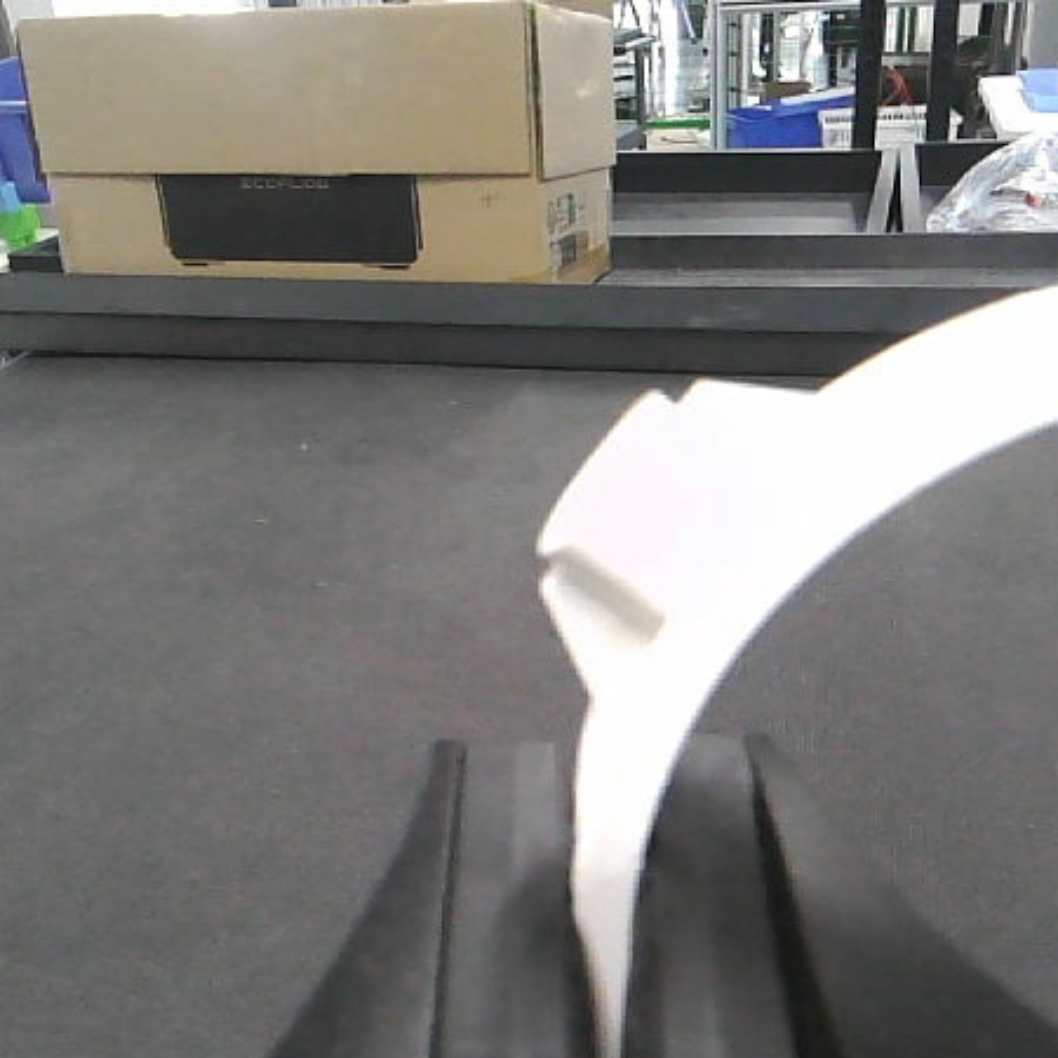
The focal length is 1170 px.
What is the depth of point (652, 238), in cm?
124.5
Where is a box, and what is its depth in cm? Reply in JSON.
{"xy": [276, 144], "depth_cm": 99.1}
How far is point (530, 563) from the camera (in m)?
0.730
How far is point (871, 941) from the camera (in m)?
0.081
